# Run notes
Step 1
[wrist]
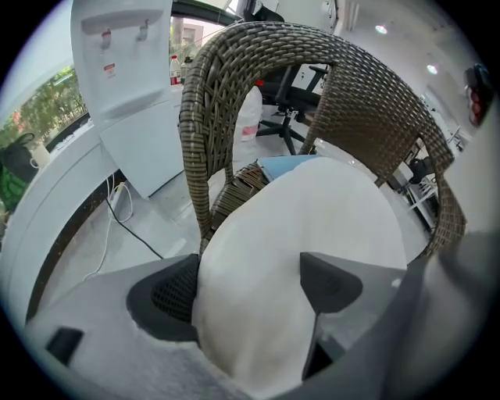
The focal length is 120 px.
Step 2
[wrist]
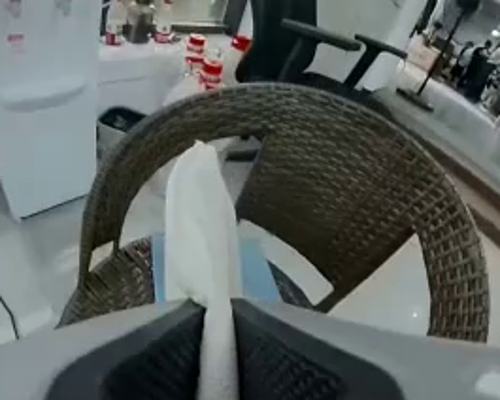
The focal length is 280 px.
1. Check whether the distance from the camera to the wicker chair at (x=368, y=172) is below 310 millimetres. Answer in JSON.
{"answer": false}
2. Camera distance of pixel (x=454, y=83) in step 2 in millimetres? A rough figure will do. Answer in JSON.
{"answer_mm": 4168}
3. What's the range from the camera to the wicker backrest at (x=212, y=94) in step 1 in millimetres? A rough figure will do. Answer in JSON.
{"answer_mm": 81}
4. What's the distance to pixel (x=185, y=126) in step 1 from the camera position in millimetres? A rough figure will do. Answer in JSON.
{"answer_mm": 76}
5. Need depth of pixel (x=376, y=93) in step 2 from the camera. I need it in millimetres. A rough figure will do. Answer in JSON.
{"answer_mm": 2366}
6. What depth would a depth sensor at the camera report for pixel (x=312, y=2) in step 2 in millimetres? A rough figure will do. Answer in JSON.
{"answer_mm": 1114}
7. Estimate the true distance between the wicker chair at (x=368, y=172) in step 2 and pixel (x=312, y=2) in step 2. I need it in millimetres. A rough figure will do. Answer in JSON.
{"answer_mm": 1098}
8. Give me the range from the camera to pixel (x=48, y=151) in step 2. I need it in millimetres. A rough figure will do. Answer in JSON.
{"answer_mm": 673}
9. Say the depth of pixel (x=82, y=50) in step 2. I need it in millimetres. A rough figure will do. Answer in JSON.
{"answer_mm": 554}
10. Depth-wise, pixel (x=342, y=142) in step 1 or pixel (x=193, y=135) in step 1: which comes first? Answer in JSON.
{"answer": "pixel (x=193, y=135) in step 1"}
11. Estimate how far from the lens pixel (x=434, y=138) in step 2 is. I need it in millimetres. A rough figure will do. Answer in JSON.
{"answer_mm": 2063}
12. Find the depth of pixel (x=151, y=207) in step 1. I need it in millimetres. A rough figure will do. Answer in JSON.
{"answer_mm": 490}
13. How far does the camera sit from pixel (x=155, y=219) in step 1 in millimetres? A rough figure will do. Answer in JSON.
{"answer_mm": 466}
